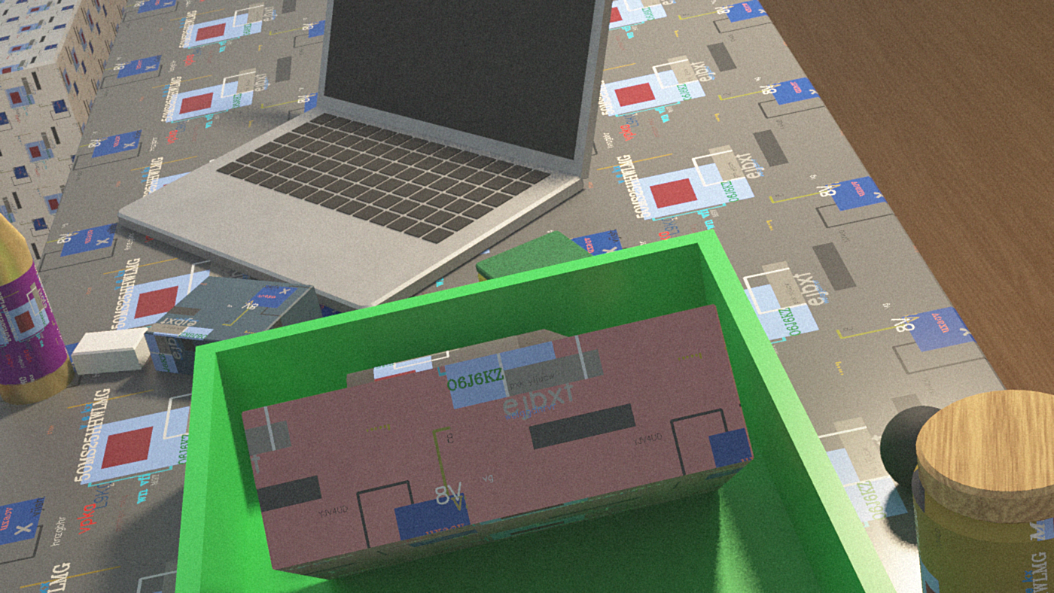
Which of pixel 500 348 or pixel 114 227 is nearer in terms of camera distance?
pixel 500 348

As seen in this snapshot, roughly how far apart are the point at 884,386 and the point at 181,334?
0.44m

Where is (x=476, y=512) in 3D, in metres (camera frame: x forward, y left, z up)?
(0.724, 0.021, -0.090)

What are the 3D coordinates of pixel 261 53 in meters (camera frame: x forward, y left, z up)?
(1.604, 0.245, 0.224)

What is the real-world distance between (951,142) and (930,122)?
8.3 centimetres

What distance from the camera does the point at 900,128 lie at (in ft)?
8.75

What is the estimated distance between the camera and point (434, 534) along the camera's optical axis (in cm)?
73.3

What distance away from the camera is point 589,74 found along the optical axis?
1.21 meters

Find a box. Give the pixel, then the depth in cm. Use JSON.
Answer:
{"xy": [226, 317], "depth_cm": 110.1}

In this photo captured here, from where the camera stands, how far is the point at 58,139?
104.89 inches

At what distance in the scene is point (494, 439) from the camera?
0.73m

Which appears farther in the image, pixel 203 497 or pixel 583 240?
pixel 583 240

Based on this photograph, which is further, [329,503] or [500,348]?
[500,348]

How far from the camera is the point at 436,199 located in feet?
4.04

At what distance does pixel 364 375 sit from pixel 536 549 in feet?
0.45

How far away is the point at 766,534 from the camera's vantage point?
2.802 feet

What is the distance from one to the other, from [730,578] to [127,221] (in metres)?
0.65

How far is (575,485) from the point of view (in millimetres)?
725
